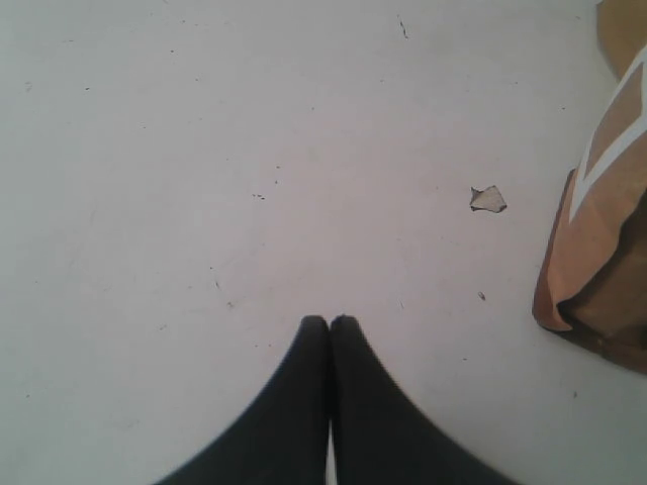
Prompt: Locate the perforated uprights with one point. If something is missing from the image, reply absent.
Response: absent

